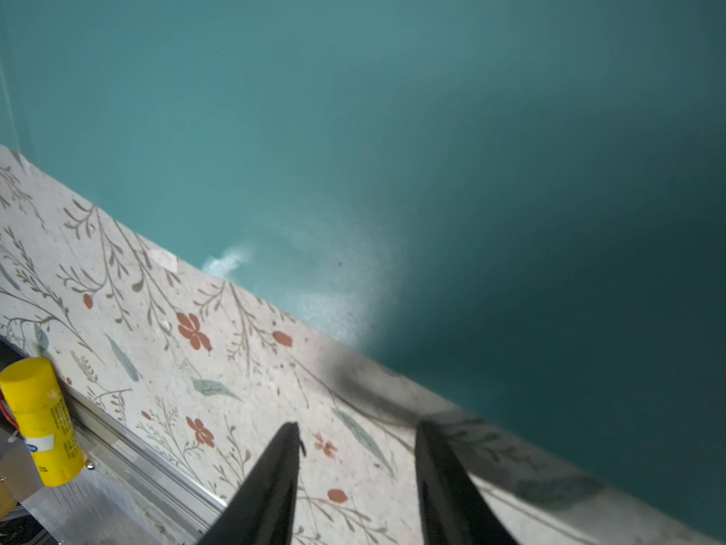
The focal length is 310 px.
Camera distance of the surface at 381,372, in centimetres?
9.3 centimetres
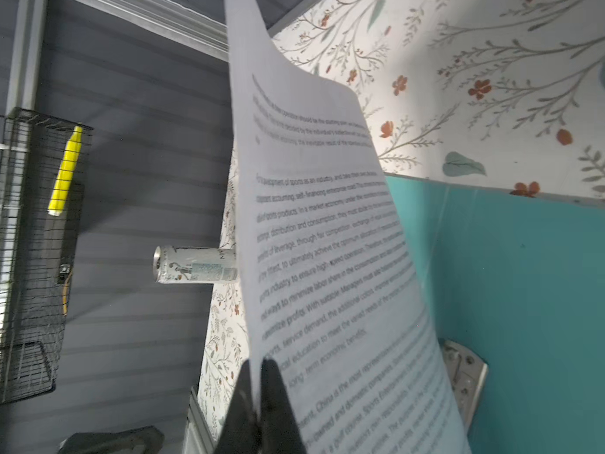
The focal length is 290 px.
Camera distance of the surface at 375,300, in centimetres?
15.2 centimetres
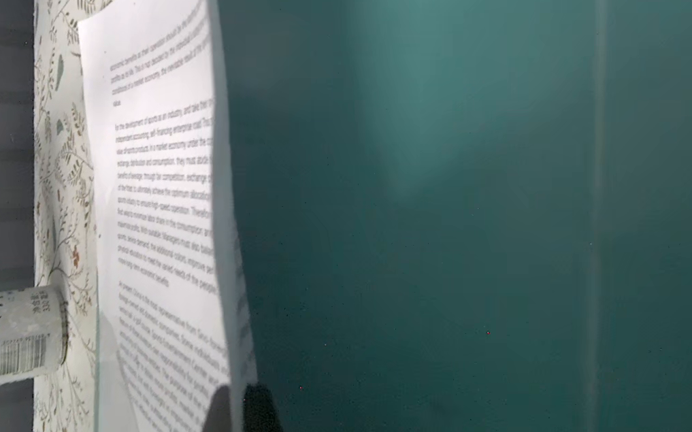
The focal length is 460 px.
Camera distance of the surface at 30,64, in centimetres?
40.7 centimetres
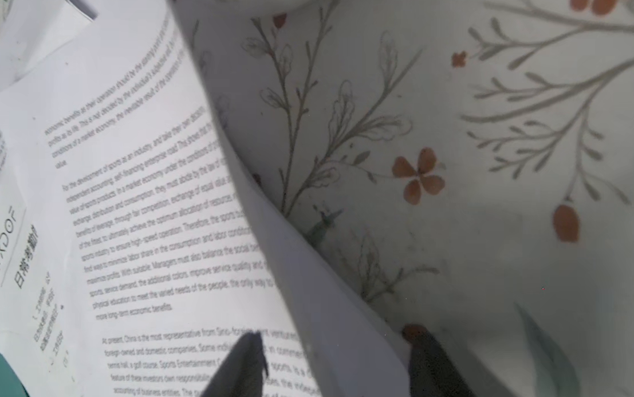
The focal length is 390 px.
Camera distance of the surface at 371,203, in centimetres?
11.4 centimetres
